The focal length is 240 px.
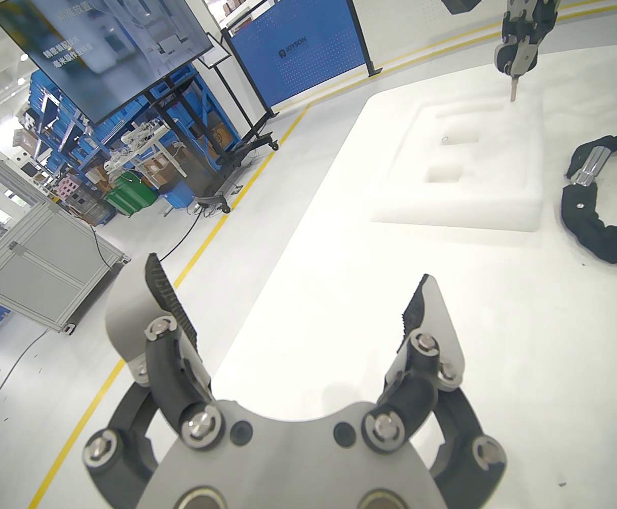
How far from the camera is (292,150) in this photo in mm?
2421

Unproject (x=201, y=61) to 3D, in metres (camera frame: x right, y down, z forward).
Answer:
(-1.053, -1.914, 2.306)

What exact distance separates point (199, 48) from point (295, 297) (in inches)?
110.05

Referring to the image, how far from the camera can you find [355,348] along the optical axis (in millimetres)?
263

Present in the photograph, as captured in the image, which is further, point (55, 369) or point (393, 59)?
point (393, 59)

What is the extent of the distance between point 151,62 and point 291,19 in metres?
1.73

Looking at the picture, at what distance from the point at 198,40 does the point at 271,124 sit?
1.42 meters

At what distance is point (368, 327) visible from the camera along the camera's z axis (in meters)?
0.27

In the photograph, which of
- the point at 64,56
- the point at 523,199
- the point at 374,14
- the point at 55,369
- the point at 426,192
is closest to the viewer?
the point at 523,199

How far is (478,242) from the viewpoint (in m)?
0.29

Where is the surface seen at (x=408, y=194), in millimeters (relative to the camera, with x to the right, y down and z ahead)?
(135, -81, 336)

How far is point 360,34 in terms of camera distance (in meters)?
2.54

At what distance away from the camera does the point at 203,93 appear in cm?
266.8

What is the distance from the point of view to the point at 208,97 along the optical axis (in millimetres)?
2749

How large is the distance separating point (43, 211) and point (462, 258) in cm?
296.9

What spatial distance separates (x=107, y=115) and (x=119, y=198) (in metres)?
2.68

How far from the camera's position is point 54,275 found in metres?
1.97

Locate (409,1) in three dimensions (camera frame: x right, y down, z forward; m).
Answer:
(0.970, -2.424, 2.259)

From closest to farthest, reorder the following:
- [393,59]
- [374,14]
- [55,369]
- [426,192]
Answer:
[426,192] → [55,369] → [374,14] → [393,59]

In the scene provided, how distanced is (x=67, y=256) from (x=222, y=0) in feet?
12.63

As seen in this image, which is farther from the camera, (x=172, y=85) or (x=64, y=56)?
(x=172, y=85)

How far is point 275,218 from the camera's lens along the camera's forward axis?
1.73 meters

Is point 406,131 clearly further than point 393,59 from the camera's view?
No
